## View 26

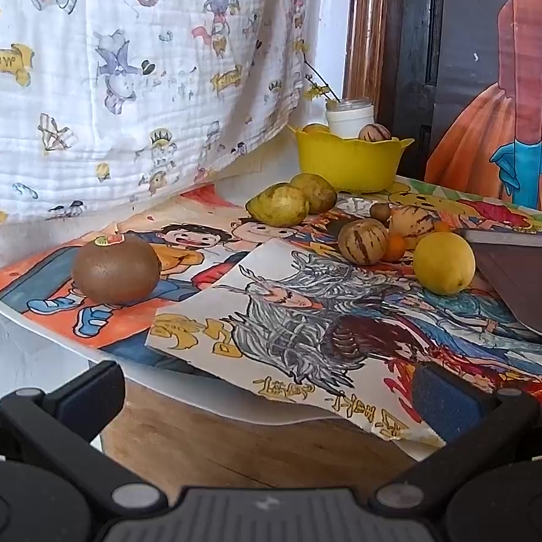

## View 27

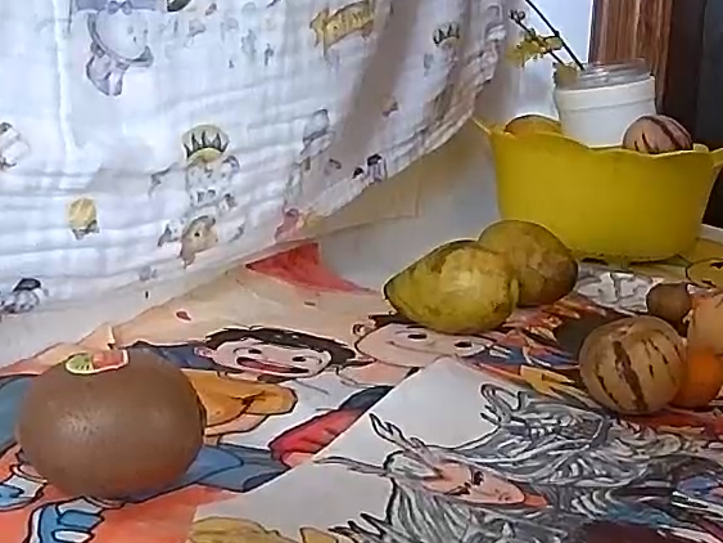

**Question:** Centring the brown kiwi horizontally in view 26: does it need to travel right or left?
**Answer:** Right.

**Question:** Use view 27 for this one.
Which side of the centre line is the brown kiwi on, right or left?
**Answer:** Left.

